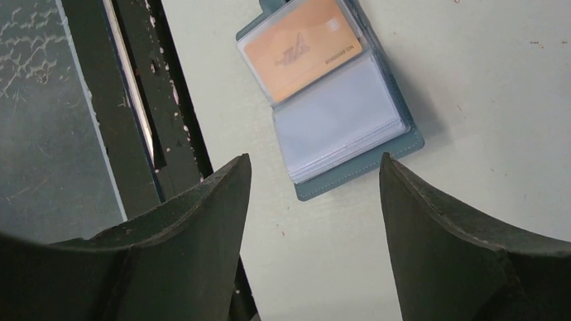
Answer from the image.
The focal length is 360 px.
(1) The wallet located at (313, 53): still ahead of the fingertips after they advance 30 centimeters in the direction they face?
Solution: no
